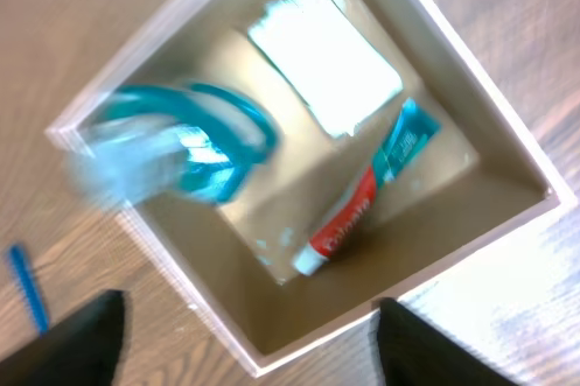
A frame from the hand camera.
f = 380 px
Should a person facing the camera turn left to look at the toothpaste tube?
Yes

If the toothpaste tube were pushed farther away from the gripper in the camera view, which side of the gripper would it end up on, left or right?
Right

